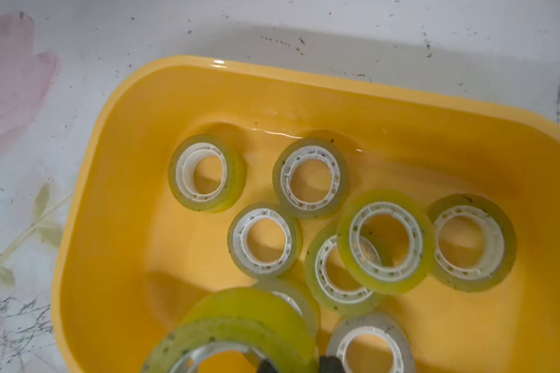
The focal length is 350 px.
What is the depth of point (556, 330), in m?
0.159
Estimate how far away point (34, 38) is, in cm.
29.4
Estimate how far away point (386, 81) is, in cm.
22.4
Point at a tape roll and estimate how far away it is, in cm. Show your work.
Location: (201, 147)
Edge pixels: (169, 167), (245, 179)
Size in the image = √((245 - 169)² + (179 - 167)²) = 77 px
True size ≈ 5.0 cm
Distance = focal length · true size / size in the image = 350 · 5.0 / 77 = 22.7 cm
